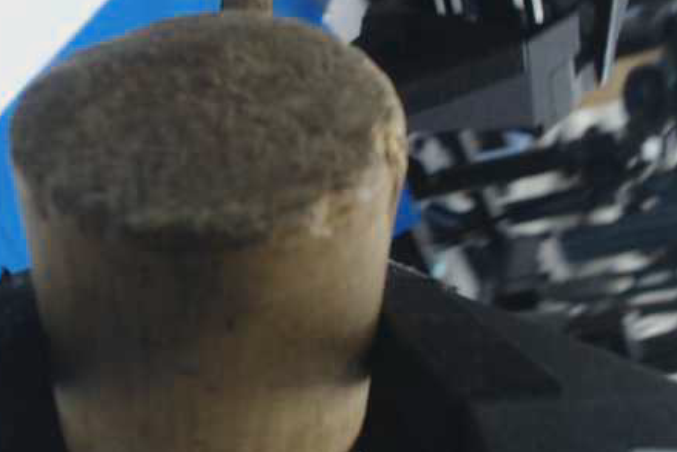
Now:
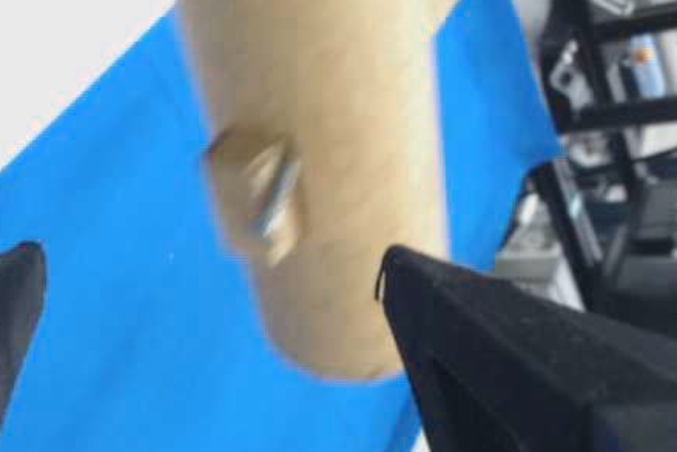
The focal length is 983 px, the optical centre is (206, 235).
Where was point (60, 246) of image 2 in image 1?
out of view
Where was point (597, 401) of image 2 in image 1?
on the gripper
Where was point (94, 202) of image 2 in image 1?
out of view
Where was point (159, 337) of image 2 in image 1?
out of view
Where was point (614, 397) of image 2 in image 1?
on the gripper
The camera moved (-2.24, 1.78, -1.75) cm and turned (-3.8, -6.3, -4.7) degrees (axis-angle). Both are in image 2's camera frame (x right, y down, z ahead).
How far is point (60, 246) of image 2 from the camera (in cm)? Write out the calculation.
Same point in image 1: out of view, so can't triangulate
Depth by eye ≈ 38.2 cm
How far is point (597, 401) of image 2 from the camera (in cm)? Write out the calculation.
Same point in image 1: it moves with the camera, so can't triangulate
Depth by eye ≈ 9.3 cm
